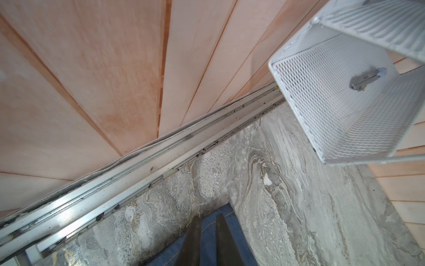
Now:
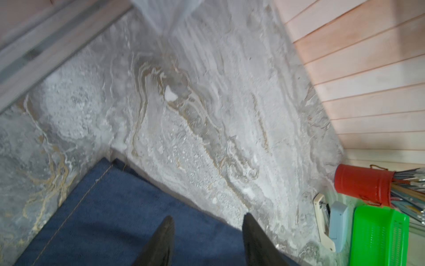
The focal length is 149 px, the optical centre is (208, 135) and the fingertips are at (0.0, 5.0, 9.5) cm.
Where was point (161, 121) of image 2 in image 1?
[258, 199]
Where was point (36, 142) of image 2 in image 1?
[188, 192]
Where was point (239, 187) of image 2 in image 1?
out of view
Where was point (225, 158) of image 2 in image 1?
[306, 253]
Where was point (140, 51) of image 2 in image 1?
[253, 146]
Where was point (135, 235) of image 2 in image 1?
out of view
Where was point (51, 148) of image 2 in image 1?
[193, 199]
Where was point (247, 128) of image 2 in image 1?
[326, 228]
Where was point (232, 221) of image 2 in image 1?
out of view
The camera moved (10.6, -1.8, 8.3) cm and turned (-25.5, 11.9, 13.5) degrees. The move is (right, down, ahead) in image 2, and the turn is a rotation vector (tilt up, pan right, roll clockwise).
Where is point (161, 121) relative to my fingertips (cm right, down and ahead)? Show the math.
Match in image 1: (258, 199)
Lens distortion: small
Corrected for the turn = (258, 199) rotated by (25.5, -11.9, -13.5) degrees = (228, 120)
Disparity in x = 228 − 161 = 67 px
Pixels from centre = 228 − 208 = 20 px
Depth = (focal length × move right − pixels from centre × move ahead) ÷ disparity = (149 × 10.6 − 20 × 8.3) ÷ 67 = (1579.4 − 166) ÷ 67 = 1413.4 ÷ 67 = 21.1 cm
Right of the camera = (x − centre x) × depth ÷ focal length = (161 − 208) × 21.1 ÷ 149 = -6.7 cm
Down from the camera = (y − centre y) × depth ÷ focal length = (121 − 135) × 21.1 ÷ 149 = -2.0 cm
From the fingertips = (right, down, depth) − fingertips = (-6.7, -2.0, 21.1) − (0.0, 5.0, 9.5) = (-6.7, -7.0, 11.6) cm
Would closing now pinch that exact spot? no
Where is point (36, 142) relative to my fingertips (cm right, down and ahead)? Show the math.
Match in image 1: (188, 192)
Lens distortion: small
Corrected for the turn = (188, 192) rotated by (25.5, -11.9, -13.5) degrees = (164, 131)
Disparity in x = 164 − 36 = 128 px
Pixels from centre = 164 − 208 = -44 px
Depth = (focal length × move right − pixels from centre × move ahead) ÷ disparity = (149 × 10.6 − (-44) × 8.3) ÷ 128 = (1579.4 − (-365.2)) ÷ 128 = 1944.6 ÷ 128 = 15.2 cm
Right of the camera = (x − centre x) × depth ÷ focal length = (36 − 208) × 15.2 ÷ 149 = -17.5 cm
Down from the camera = (y − centre y) × depth ÷ focal length = (142 − 135) × 15.2 ÷ 149 = 0.7 cm
From the fingertips = (right, down, depth) − fingertips = (-17.5, 0.7, 15.2) − (0.0, 5.0, 9.5) = (-17.5, -4.3, 5.7) cm
Would closing now pinch that exact spot? no
